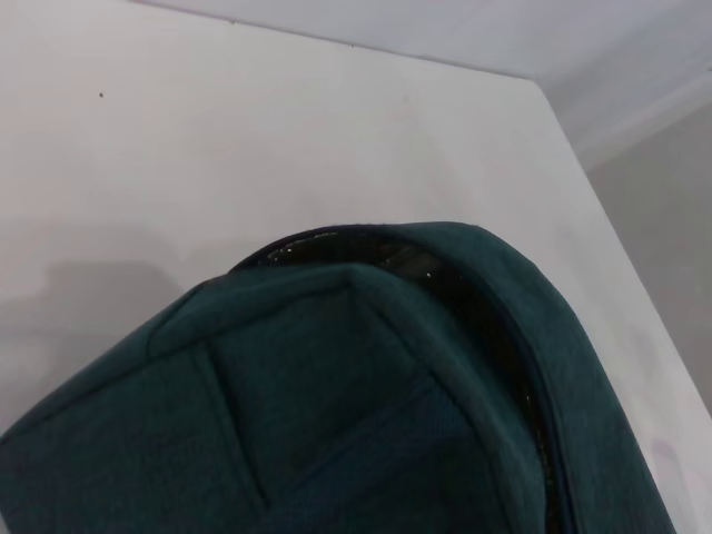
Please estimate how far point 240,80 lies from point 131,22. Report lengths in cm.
7.9 cm or so.
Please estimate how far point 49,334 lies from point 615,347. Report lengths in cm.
57.6 cm or so.
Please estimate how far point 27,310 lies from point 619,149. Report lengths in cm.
144.1 cm or so.
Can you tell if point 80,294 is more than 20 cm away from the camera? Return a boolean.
true
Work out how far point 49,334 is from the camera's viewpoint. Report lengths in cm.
Roughly 29.9 cm.
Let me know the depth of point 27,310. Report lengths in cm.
29.6 cm.
